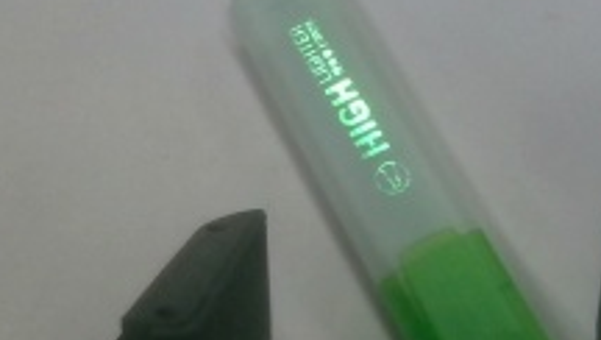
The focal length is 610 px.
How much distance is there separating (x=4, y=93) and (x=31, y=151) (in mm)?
20

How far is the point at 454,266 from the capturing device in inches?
4.44

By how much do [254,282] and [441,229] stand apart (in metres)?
0.04

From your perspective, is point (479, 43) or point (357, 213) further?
point (479, 43)

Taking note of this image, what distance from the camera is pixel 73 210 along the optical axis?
149 millimetres

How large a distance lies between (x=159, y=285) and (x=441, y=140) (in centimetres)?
8.3

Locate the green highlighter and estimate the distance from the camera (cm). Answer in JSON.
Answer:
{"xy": [404, 255], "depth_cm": 11.6}

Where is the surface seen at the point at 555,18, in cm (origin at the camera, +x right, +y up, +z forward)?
(6.4, 3.8, 14.7)

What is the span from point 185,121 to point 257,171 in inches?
0.91

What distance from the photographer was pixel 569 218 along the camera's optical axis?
0.415 ft

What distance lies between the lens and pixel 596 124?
13.4 centimetres

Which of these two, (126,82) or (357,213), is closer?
(357,213)

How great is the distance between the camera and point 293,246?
0.14m

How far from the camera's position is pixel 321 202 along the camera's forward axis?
5.47 inches

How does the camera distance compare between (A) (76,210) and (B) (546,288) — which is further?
(A) (76,210)

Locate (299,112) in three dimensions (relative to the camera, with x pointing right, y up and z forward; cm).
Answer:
(0.0, 1.2, 13.6)

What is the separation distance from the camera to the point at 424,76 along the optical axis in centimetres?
14.7

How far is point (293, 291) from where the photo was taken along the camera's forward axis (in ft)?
0.43
